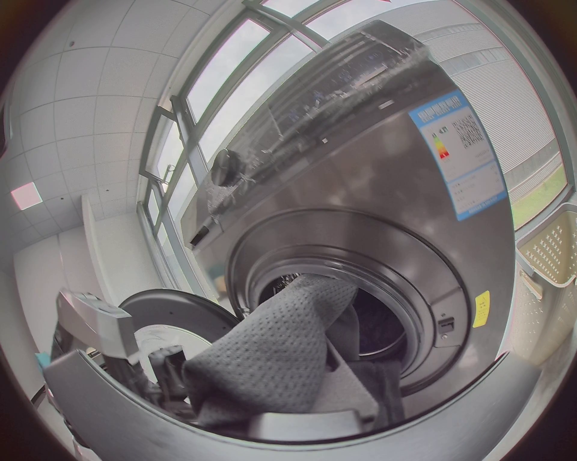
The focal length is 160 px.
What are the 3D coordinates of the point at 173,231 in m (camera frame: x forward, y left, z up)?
(2.011, 1.703, -0.029)

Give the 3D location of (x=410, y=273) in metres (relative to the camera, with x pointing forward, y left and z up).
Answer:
(0.146, -0.138, -0.050)

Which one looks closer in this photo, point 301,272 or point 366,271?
point 366,271

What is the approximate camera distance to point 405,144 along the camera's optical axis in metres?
0.113

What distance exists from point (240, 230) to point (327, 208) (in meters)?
0.154

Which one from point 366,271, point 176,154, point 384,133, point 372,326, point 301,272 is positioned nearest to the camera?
point 384,133

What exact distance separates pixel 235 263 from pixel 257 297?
0.265ft

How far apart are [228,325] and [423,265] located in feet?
1.266

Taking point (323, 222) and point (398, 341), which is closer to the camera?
point (323, 222)

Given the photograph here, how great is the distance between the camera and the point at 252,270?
0.932 feet

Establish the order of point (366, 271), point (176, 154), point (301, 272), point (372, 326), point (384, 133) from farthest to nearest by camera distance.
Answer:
point (176, 154)
point (372, 326)
point (301, 272)
point (366, 271)
point (384, 133)

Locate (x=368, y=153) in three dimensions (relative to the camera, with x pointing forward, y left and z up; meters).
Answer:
(0.134, -0.079, 0.075)

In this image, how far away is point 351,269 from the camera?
0.593 feet

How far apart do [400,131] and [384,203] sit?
0.072 m

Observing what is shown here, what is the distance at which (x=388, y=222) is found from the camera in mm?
144

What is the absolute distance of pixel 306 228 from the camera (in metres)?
0.199

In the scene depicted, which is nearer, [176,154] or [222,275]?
[222,275]

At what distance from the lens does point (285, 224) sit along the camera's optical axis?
21.2cm

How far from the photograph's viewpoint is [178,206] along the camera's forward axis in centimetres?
185.1

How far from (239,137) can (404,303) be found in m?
0.323

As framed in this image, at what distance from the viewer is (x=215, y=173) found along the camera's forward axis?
0.797 ft

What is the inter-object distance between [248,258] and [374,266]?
0.206 metres

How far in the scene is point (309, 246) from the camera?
0.206 metres
